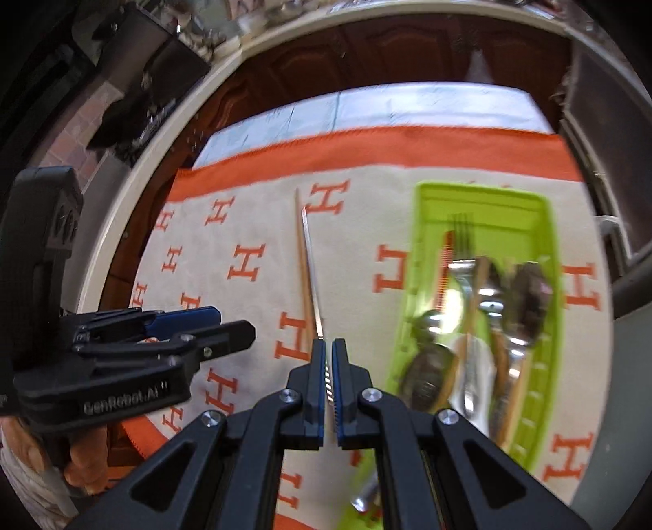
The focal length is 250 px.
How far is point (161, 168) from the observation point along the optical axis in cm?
44.1

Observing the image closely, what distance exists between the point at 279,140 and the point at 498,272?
0.358 m

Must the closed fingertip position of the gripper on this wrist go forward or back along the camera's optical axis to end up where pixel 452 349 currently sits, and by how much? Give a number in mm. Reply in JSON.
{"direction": "forward", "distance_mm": 28}

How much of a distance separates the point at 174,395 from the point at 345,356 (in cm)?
7.7

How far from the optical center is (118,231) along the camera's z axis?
0.367 metres

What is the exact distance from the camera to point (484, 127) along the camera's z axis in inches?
8.55

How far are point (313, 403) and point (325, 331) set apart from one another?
0.442ft

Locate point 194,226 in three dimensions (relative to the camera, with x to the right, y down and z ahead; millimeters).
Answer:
(-208, -84, 347)

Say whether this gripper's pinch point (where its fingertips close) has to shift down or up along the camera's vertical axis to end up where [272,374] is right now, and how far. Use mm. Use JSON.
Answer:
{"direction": "down", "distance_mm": 50}

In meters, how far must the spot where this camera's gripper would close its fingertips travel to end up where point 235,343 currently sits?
0.060

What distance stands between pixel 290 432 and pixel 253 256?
0.755 feet

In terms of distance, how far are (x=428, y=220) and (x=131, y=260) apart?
21.84 inches

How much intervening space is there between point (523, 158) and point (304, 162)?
0.271 m

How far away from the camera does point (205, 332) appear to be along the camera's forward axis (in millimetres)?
127

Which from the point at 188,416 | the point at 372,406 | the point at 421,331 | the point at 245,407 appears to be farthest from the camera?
the point at 188,416

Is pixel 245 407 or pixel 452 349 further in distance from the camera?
pixel 245 407

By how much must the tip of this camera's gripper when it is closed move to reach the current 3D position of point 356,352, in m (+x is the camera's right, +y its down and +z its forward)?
(0.023, 0.022, 0.067)

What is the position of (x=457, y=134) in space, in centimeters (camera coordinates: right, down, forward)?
(15.4, -17.3, 22.9)

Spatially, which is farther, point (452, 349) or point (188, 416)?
point (188, 416)

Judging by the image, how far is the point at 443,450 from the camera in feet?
0.176

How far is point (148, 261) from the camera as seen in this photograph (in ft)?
1.233

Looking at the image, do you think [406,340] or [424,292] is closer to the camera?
[406,340]

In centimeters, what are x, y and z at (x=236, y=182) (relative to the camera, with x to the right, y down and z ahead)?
(-13.7, -15.0, 34.2)

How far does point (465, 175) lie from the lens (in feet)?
0.688

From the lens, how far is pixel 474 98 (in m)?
0.246

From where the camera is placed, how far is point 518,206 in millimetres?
151

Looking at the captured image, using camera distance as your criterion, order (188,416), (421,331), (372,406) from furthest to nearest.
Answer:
1. (188,416)
2. (421,331)
3. (372,406)
